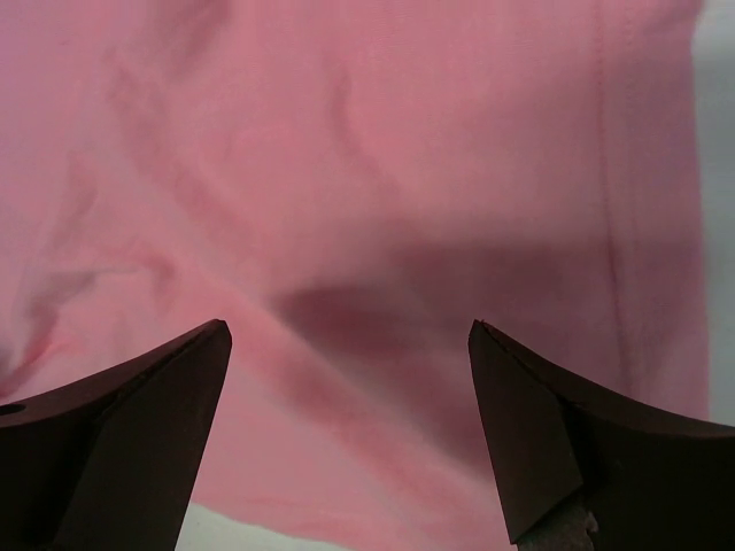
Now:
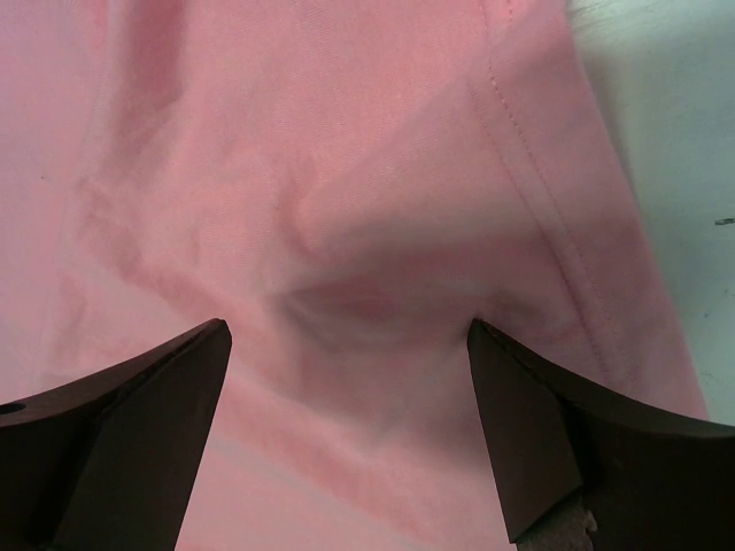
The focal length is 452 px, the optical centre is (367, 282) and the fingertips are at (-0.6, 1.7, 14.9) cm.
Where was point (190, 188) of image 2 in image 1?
[227, 80]
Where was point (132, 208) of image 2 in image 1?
[160, 94]
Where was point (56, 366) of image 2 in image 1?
[53, 260]
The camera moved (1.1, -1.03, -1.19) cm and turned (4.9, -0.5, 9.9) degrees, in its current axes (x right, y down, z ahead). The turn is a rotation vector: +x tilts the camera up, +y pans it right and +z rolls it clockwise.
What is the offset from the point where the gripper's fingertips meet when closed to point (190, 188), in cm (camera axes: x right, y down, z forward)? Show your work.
Match in image 1: (227, 80)
Lens distortion: small
Without the rotation = (227, 80) rotated by (-4.9, 0.5, -9.9) degrees = (207, 151)
Disparity in y = 151 - 188 = -37 px
Pixels from centre = 151 - 282 = -131 px
Depth = (focal length * move down - pixels from centre * move ahead) / disparity = (452 * (-1.03) - (-131) * (-1.19)) / (-37) = (-465.56 - 155.89) / (-37) = -621.45 / (-37) = 16.8 cm
Right of the camera = (x - centre x) * depth / focal length = (190 - 367) * 16.8 / 452 = -6.6 cm
Down from the camera = (y - centre y) * depth / focal length = (188 - 282) * 16.8 / 452 = -3.5 cm
From the fingertips = (right, down, depth) - fingertips = (-6.6, -3.5, 16.8) - (-0.6, 1.7, 14.9) = (-6.0, -5.2, 1.9) cm
Would closing now pinch that exact spot? no
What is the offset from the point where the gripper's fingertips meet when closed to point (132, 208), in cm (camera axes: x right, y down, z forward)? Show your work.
Match in image 1: (160, 94)
Lens distortion: small
Without the rotation = (160, 94) rotated by (-4.9, 0.5, -9.9) degrees = (145, 175)
Disparity in y = 175 - 208 = -33 px
Pixels from centre = 175 - 282 = -107 px
Depth = (focal length * move down - pixels from centre * move ahead) / disparity = (452 * (-1.03) - (-107) * (-1.19)) / (-33) = (-465.56 - 127.33) / (-33) = -592.89 / (-33) = 18.0 cm
Right of the camera: about -9.5 cm
Down from the camera: about -3.0 cm
From the fingertips = (right, down, depth) - fingertips = (-9.5, -3.0, 18.0) - (-0.6, 1.7, 14.9) = (-8.9, -4.7, 3.1) cm
Would closing now pinch that exact spot? no
